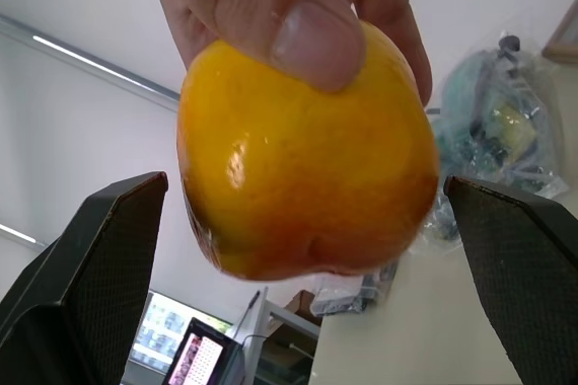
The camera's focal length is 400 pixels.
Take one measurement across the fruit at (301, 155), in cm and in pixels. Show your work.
Real size ≈ 5.7 cm
Edges: (182, 171), (433, 139)
Size in the image = sqrt((433 - 182)^2 + (171 - 139)^2) = 253 px
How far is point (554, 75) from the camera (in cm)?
42.1
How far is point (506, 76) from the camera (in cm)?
45.7
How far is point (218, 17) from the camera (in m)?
0.079
